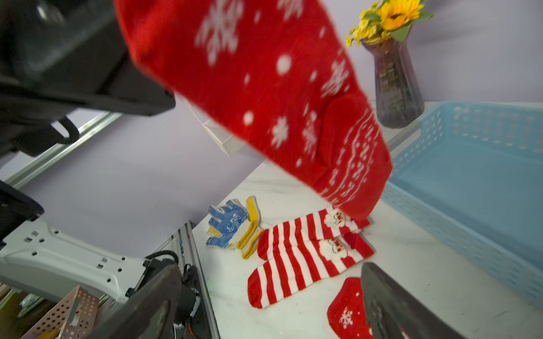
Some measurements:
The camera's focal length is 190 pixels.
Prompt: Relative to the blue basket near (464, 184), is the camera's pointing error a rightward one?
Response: no

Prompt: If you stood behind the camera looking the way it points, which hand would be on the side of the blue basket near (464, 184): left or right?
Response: right

